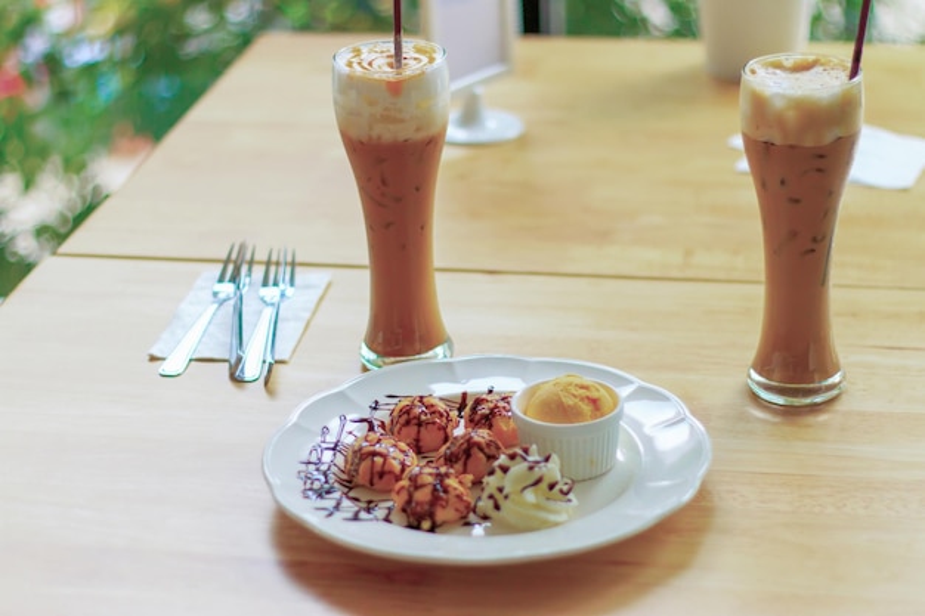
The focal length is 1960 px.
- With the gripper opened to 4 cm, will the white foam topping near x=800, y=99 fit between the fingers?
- No.
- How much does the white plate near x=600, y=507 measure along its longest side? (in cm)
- My estimate is 25.5 cm.
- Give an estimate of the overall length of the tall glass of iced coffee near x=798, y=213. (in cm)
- Roughly 21.5 cm at its longest.
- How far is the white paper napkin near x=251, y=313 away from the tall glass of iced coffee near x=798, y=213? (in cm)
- Roughly 40.0 cm.
